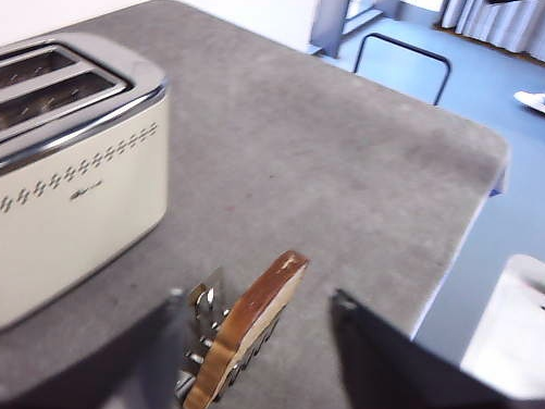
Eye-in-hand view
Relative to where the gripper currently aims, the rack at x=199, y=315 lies 59 millimetres left and 196 millimetres down.
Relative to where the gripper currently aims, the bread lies 7 millimetres left and 110 millimetres down.
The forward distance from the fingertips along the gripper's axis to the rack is 298 millimetres.
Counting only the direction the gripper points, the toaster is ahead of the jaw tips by 239 millimetres.
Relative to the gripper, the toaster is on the left.
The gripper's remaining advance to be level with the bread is 158 millimetres.
